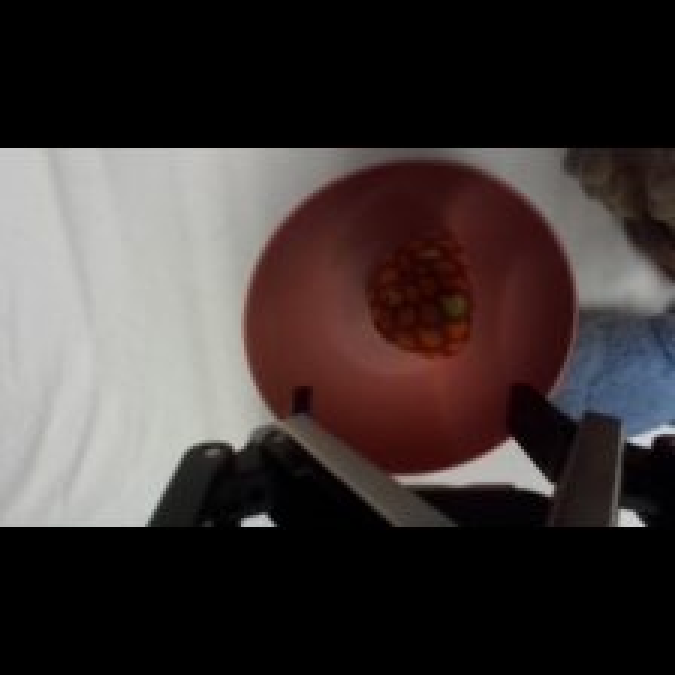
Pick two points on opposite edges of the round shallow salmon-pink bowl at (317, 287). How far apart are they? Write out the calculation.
True span ~ 16.6 cm
Edges: (273, 239), (552, 382)
Apparent span = sqrt((552 - 273)**2 + (382 - 239)**2) = 314 px
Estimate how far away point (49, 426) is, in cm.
27.9
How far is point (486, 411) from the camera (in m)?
0.224
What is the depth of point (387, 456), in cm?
22.5
